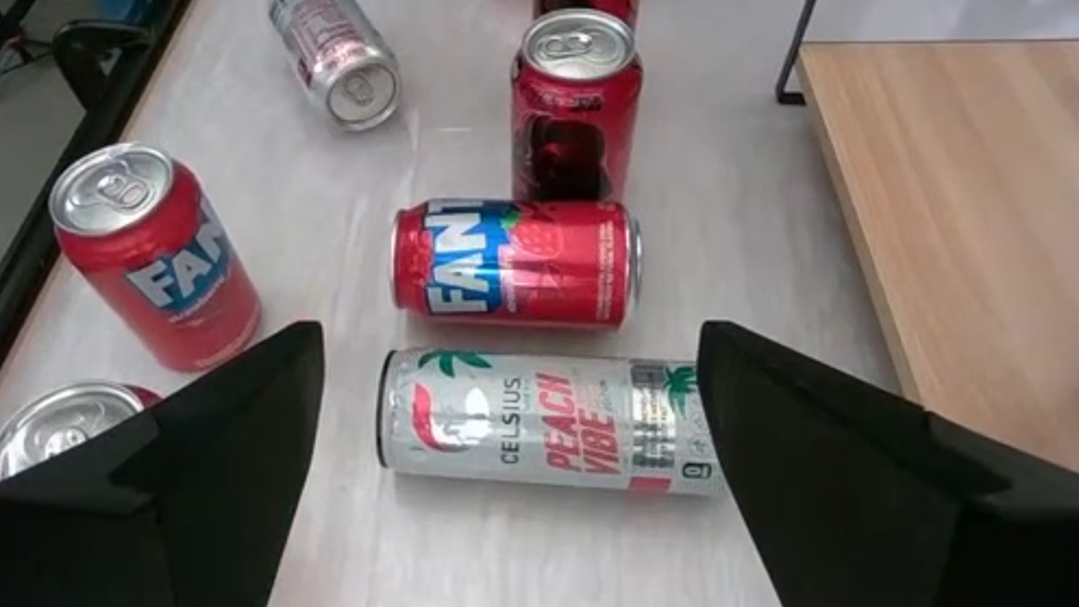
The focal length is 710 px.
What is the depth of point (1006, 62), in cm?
41.6
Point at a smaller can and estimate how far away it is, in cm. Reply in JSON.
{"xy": [83, 407], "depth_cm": 24.0}
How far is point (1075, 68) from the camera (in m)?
0.407
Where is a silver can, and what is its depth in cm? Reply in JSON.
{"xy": [340, 53], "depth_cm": 45.2}
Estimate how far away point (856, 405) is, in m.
0.075
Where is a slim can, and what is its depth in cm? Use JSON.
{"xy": [142, 238], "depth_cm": 29.7}
